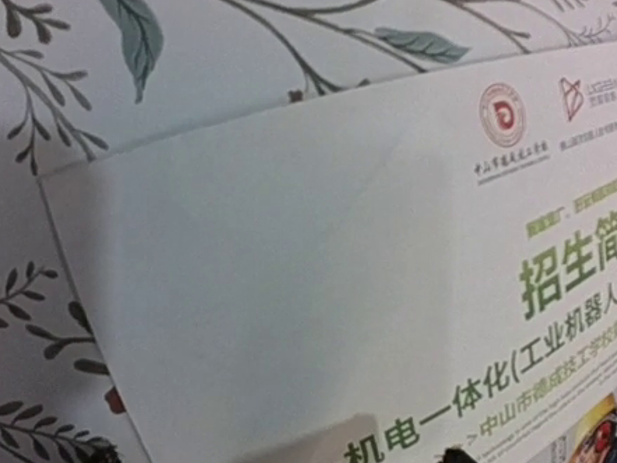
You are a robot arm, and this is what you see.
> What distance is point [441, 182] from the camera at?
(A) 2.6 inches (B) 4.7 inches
B
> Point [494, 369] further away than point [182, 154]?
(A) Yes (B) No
A
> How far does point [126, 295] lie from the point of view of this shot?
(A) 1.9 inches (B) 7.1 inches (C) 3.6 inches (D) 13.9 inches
C
